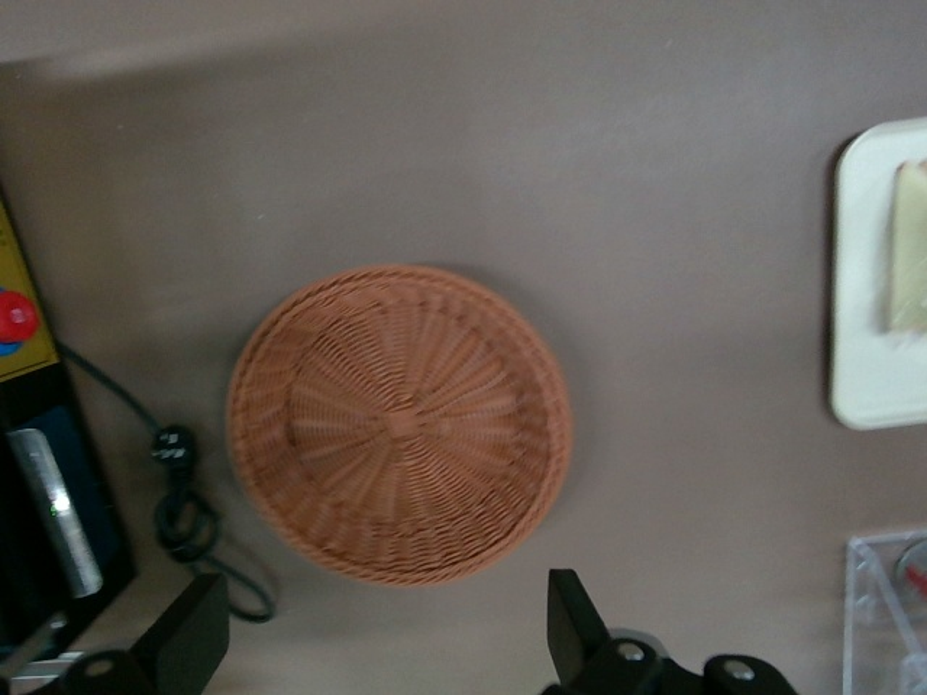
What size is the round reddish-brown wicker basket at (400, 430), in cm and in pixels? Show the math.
Physical span ≈ 28.9 cm
Edges: (281, 305), (517, 542)
Span in the image = sqrt((517 - 281)^2 + (542 - 305)^2) = 334 px
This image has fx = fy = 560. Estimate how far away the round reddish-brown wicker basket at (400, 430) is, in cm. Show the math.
Distance = focal length * physical span / span in the image = 560 * 28.9 / 334 = 48.5 cm
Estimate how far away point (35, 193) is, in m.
0.489
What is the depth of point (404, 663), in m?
0.598
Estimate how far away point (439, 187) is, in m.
0.483
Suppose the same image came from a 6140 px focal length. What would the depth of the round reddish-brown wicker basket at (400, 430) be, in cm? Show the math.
Distance = focal length * physical span / span in the image = 6140 * 28.9 / 334 = 531.3 cm
